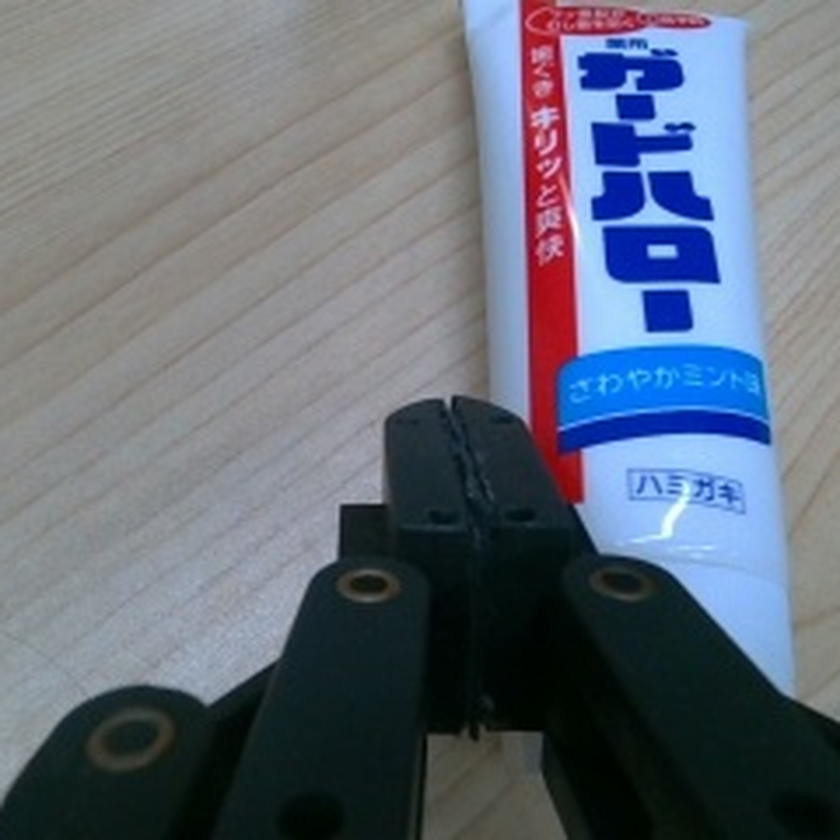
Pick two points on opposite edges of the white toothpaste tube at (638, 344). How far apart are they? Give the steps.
Actual span ≈ 3.9 cm
Edge pixels: (492, 357), (760, 335)
Apparent span = √((760 - 492)² + (357 - 335)²) = 269 px
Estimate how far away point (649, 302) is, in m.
0.11
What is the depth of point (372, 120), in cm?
16.3
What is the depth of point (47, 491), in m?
0.13
